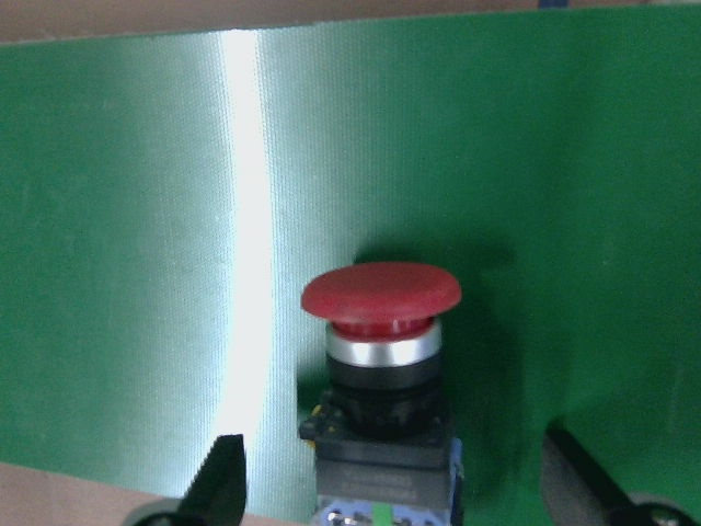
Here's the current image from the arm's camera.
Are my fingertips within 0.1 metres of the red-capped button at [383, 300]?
Yes
